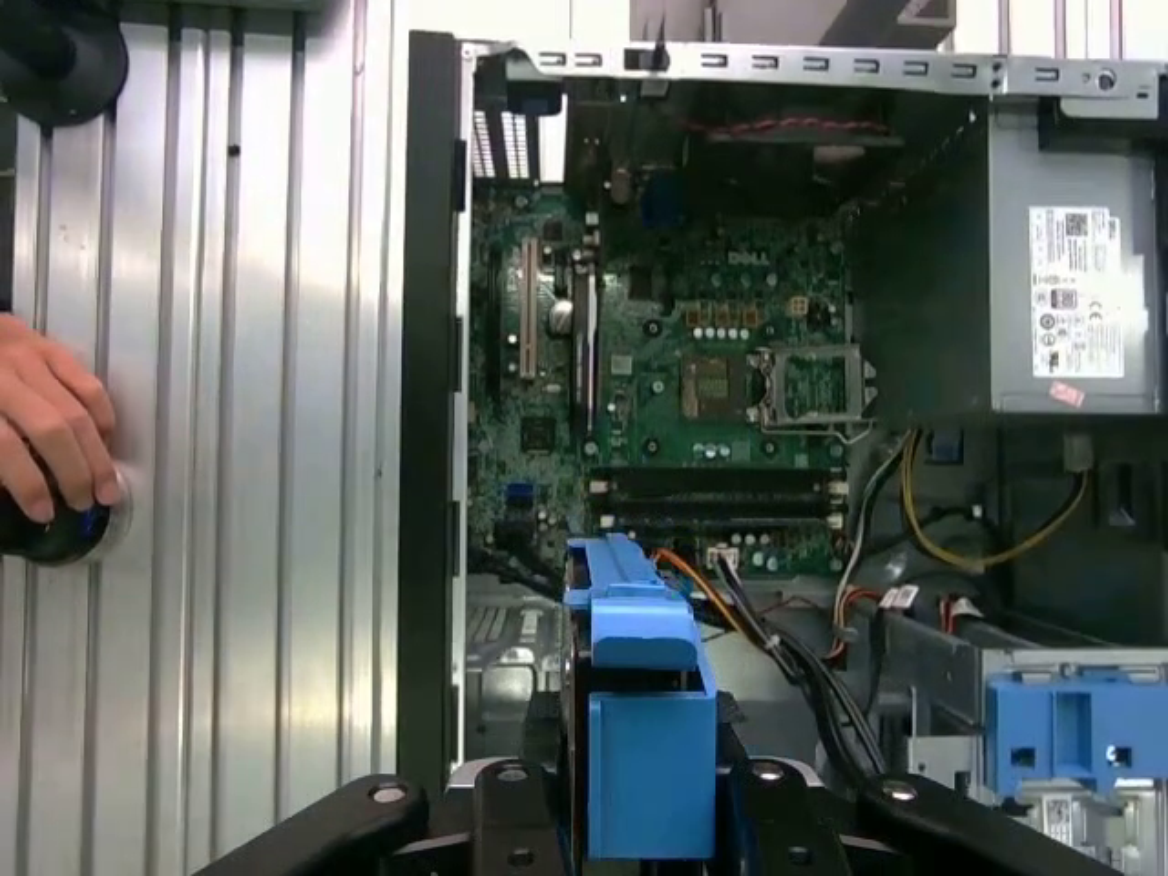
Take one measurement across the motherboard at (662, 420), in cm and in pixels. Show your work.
Real size ≈ 20.4 cm
Edge pixels: (654, 544), (677, 222)
Apparent size = √((677 - 654)² + (544 - 222)²) = 323 px
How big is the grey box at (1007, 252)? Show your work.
Real size ≈ 13.9 cm
Edge pixels: (1003, 109), (1012, 413)
Apparent size = √((1012 - 1003)² + (413 - 109)²) = 304 px
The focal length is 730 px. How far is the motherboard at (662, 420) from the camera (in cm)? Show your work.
Distance from the camera = focal length · real size / apparent size = 730 · 20.4 / 323 = 46.1 cm
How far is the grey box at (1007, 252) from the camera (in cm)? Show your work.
Distance from the camera = focal length · real size / apparent size = 730 · 13.9 / 304 = 33.4 cm
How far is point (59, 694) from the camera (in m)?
0.452
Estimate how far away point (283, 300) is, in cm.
46.9
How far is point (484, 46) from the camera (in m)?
0.307
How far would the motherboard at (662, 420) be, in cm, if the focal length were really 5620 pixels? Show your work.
Distance from the camera = focal length · real size / apparent size = 5620 · 20.4 / 323 = 354.9 cm
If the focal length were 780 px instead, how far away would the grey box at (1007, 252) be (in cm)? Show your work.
Distance from the camera = focal length · real size / apparent size = 780 · 13.9 / 304 = 35.7 cm
